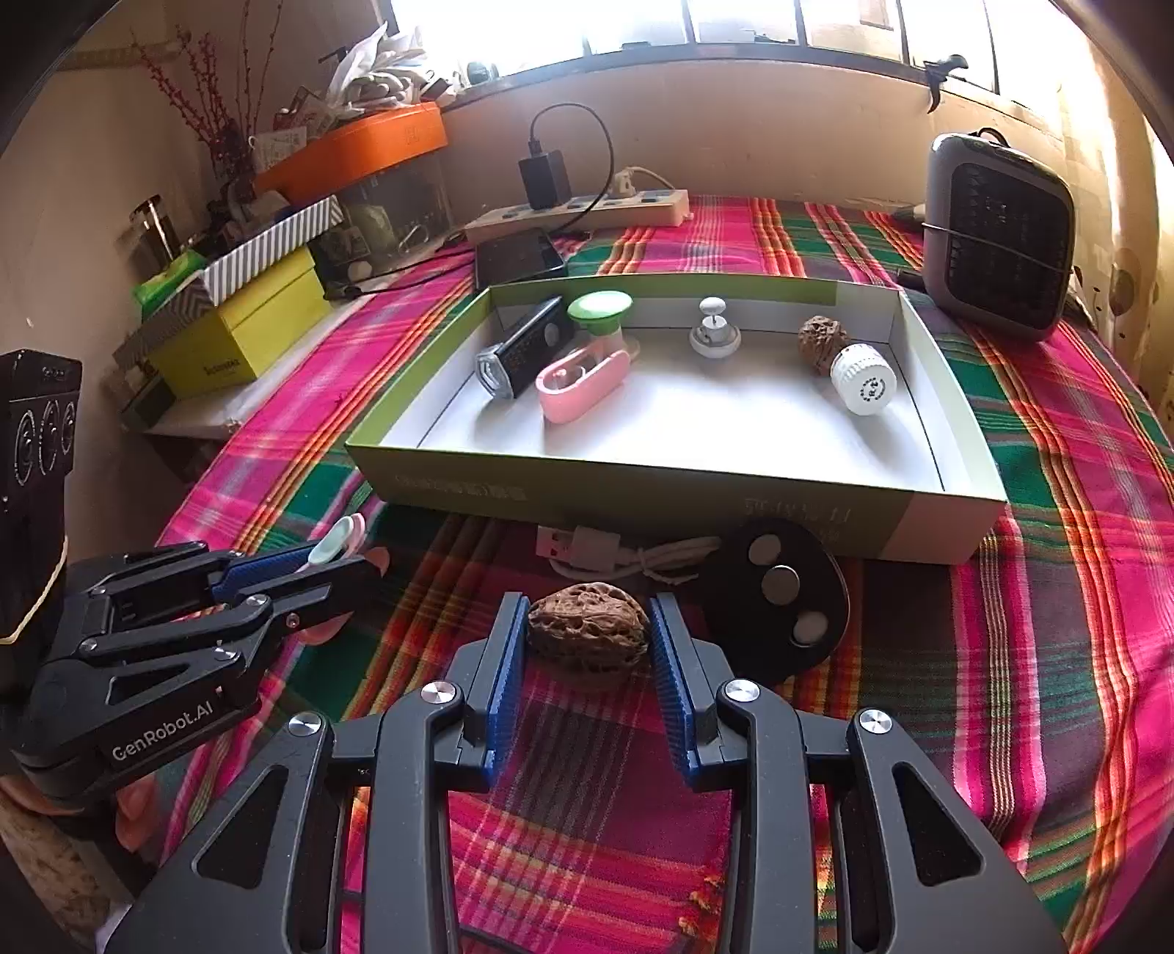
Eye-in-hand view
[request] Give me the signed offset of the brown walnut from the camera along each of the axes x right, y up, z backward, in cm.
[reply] (0.1, -3.4, -10.6)
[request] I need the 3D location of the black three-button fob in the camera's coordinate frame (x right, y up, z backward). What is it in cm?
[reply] (5.3, -2.8, -11.2)
